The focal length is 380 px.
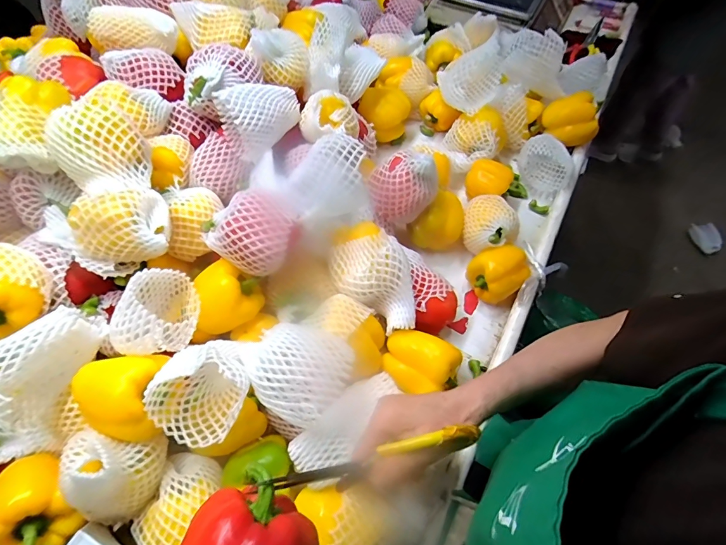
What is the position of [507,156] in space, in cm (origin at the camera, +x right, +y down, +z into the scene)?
(29.3, -23.5, 78.1)

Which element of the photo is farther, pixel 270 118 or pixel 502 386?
pixel 270 118

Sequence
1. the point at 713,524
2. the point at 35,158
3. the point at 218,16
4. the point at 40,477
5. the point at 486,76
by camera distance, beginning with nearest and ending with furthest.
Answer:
the point at 713,524 < the point at 40,477 < the point at 35,158 < the point at 218,16 < the point at 486,76

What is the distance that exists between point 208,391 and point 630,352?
42.3 cm

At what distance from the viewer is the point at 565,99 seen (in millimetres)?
715

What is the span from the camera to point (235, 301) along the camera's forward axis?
46.3cm

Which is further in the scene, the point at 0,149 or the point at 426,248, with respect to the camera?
the point at 426,248

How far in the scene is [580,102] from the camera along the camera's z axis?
71.8cm

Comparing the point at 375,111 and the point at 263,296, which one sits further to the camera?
the point at 375,111

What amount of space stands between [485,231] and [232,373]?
15.74 inches

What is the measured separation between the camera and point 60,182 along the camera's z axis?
486 millimetres

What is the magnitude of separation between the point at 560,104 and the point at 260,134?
22.21 inches

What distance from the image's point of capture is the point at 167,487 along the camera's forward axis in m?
0.399

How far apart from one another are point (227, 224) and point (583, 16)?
49.91 inches

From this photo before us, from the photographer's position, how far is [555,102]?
0.721 m

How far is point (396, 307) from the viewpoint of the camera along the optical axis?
19.57 inches

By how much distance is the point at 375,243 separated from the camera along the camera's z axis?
0.487 meters

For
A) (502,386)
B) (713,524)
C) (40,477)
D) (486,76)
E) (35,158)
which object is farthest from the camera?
(486,76)

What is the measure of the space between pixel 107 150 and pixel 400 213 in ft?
1.219

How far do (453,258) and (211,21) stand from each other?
0.552 m

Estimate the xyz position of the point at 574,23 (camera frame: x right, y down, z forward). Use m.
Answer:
(0.619, -0.731, 1.126)

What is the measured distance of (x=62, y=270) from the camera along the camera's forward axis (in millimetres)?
456

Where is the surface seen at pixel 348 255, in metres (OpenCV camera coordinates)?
(-0.019, -0.022, 0.499)
